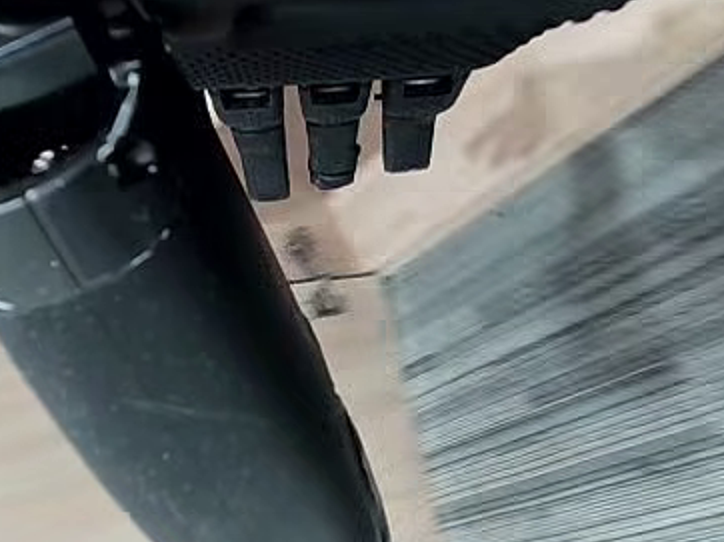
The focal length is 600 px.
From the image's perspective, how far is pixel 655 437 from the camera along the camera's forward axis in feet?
2.056

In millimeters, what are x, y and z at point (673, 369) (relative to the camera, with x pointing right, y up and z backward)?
(277, -88, -610)

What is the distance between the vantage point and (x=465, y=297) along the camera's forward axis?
0.719m

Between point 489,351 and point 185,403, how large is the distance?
665 millimetres

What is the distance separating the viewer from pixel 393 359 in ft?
2.292

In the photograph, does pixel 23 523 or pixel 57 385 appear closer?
pixel 57 385

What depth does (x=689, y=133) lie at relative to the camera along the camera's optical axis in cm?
58.0

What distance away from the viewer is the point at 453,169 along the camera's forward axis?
645 mm

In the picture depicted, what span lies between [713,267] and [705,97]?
14.7cm

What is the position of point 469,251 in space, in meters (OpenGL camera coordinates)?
(0.117, 0.023, -0.710)

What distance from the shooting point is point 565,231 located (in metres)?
0.649

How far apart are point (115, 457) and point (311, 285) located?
0.551m

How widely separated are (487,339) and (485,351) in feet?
0.047

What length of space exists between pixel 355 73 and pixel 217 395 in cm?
4.9

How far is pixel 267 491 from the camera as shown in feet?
0.265

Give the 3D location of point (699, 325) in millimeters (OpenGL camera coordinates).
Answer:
(292, -46, -595)

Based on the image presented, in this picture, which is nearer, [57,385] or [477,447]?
[57,385]

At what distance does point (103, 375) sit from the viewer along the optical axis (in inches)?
2.59

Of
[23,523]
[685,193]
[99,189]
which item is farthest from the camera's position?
[685,193]

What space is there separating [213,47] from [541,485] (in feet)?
2.321

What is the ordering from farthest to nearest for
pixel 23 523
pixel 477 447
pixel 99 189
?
1. pixel 477 447
2. pixel 23 523
3. pixel 99 189

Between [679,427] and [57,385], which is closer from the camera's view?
[57,385]

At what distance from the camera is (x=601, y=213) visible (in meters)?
0.629
